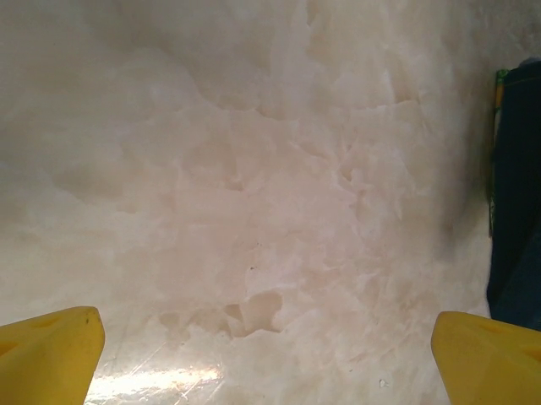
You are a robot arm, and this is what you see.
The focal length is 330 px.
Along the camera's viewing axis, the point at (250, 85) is 0.18 meters out.
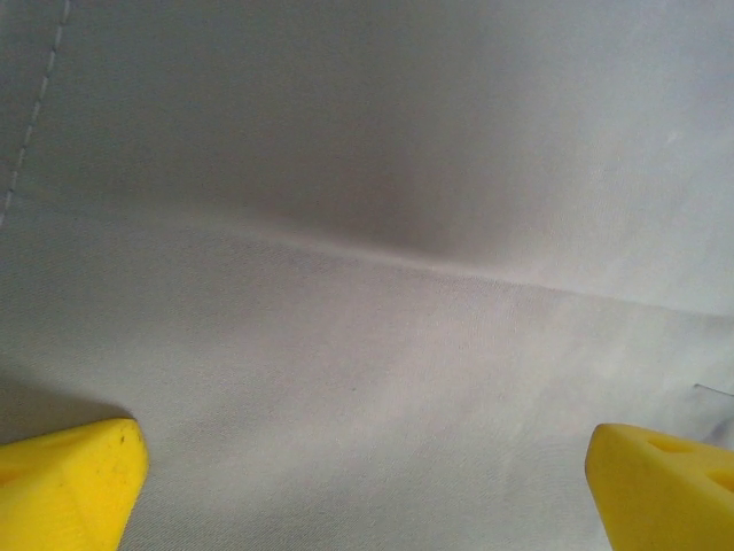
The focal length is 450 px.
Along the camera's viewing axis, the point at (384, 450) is 0.14 meters out.
